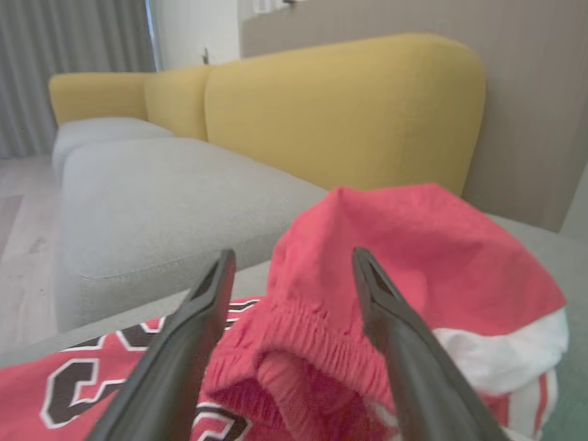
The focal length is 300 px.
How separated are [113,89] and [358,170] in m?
2.27

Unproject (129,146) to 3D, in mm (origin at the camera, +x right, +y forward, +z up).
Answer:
(-593, 1081, 269)

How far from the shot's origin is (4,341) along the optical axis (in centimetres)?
69.9

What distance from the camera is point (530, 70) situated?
0.66 meters

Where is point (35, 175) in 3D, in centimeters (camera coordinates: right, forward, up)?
(-181.6, 205.4, 31.9)

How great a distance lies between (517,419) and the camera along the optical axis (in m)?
0.13

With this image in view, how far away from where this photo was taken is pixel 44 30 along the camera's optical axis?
2.47 meters

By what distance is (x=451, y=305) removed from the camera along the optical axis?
0.17 metres

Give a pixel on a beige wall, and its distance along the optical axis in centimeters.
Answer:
(543, 91), 64.7 centimeters

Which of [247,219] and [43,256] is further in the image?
[43,256]

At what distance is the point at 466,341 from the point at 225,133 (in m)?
1.28

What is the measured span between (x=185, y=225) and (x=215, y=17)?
1.77 m

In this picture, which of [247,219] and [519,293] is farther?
[247,219]

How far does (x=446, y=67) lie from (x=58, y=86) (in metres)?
2.54

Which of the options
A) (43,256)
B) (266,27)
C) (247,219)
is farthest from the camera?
(266,27)

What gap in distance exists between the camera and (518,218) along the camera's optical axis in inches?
28.96

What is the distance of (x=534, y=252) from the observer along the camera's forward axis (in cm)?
38.5

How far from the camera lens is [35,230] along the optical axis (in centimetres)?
125.7
